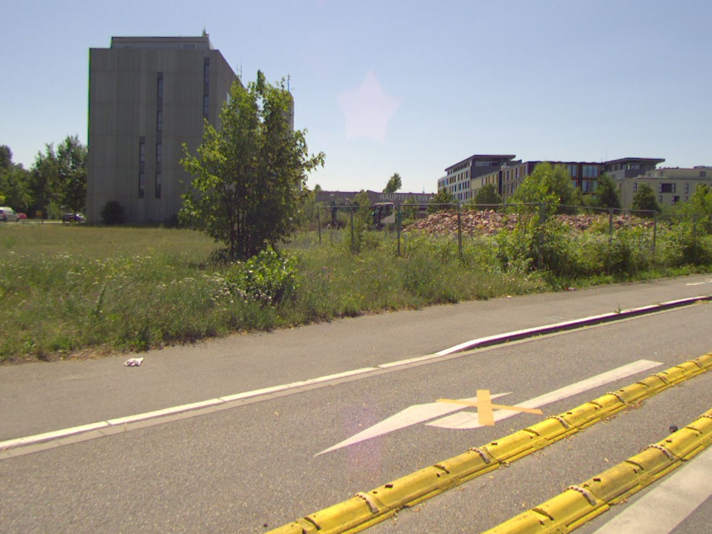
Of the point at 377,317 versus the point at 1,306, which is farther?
the point at 377,317

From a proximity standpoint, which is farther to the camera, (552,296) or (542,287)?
(542,287)

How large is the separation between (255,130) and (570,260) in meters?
9.35

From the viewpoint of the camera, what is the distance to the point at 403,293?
10.4m

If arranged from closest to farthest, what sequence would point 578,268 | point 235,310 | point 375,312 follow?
point 235,310
point 375,312
point 578,268

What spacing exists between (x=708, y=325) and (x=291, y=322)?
668 cm

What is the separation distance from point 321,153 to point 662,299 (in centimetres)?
898

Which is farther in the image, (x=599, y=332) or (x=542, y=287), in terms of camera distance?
(x=542, y=287)

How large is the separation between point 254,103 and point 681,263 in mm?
15045

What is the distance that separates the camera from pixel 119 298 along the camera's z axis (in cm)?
847

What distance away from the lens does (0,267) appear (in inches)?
425

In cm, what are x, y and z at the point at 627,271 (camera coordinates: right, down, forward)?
(758, 10, 1715)

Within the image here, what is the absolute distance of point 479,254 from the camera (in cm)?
1692

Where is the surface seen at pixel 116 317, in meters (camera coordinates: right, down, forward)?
(-3.02, 0.61, 7.36)

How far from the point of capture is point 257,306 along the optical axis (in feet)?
27.9

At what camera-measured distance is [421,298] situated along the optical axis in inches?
410

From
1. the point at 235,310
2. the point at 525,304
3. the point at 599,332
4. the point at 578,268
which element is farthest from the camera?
the point at 578,268

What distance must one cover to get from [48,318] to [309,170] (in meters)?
10.3

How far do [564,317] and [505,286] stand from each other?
2915 millimetres

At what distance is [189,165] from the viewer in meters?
16.4

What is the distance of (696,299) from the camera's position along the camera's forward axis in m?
13.2

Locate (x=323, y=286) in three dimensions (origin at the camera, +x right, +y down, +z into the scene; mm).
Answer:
(-575, 315, 10259)

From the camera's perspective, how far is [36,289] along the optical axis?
8793mm
